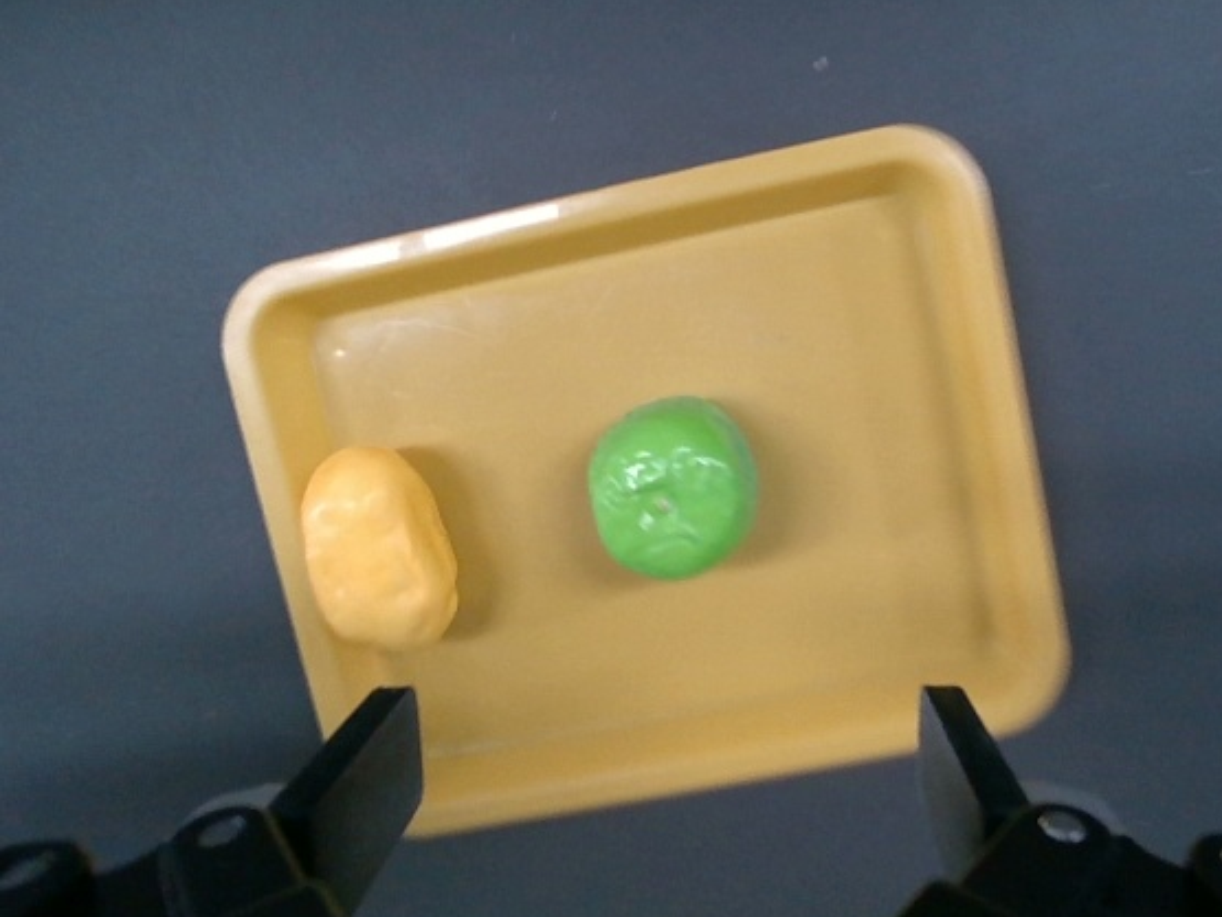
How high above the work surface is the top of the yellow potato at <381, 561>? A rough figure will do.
about 6 cm
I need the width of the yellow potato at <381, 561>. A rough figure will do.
about 6 cm
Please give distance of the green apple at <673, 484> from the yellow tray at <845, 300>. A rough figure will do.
about 12 cm
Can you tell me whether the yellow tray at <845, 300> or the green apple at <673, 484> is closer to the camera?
the green apple
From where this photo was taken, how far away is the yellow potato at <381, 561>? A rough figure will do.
about 34 cm
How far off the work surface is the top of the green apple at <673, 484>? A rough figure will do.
about 6 cm
